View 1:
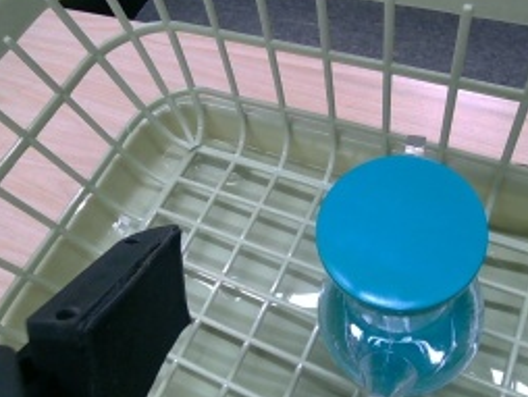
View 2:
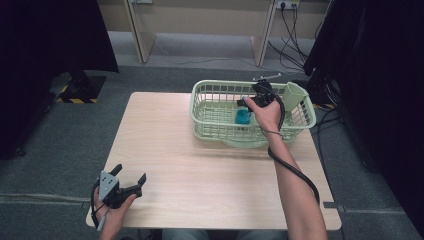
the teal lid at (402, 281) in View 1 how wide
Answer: about 4 cm
